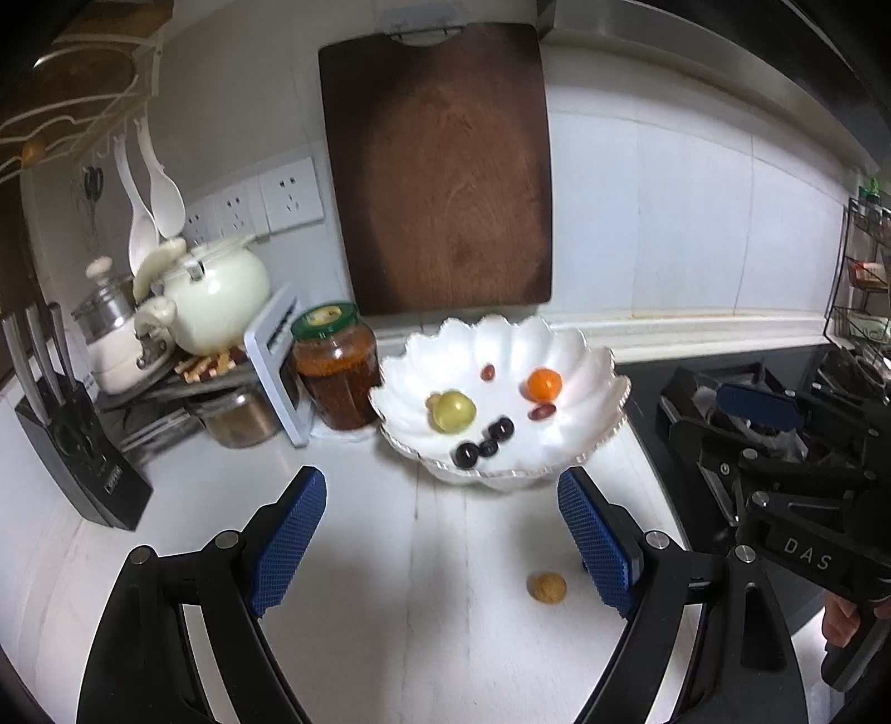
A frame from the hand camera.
How broad is the green-lidded jar?
[A] 0.040 m [B] 0.063 m [C] 0.099 m
Answer: [C] 0.099 m
I'm curious how long the green-lidded jar is.
[A] 0.409 m [B] 0.664 m [C] 0.252 m [D] 0.156 m
Answer: [D] 0.156 m
Can you estimate how far the dark berry seen at (465, 456) is from the green-lidded jar seen at (335, 348)?
[A] 0.597 m [B] 0.097 m [C] 0.177 m [D] 0.325 m
Answer: [C] 0.177 m
